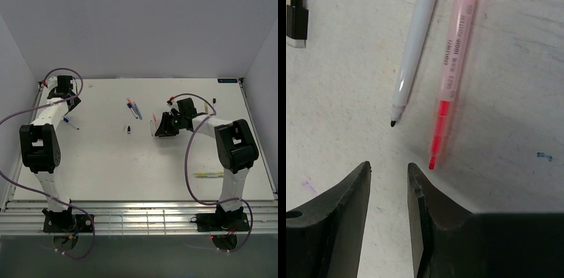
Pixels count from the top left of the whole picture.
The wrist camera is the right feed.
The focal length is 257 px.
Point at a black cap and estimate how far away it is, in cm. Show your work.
Location: (296, 20)
Opposite edges: (286, 17), (308, 17)
Size in the image = 308 - 286 = 22 px
Real size: about 1.7 cm
Distance = focal length * real size / size in the image = 257 * 1.7 / 22 = 19.9 cm
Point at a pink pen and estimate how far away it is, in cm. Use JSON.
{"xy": [454, 64], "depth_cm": 12.7}
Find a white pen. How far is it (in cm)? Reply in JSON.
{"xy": [415, 51], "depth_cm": 14.2}
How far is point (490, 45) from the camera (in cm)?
12.2
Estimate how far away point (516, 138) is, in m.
0.126
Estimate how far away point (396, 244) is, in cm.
20.4
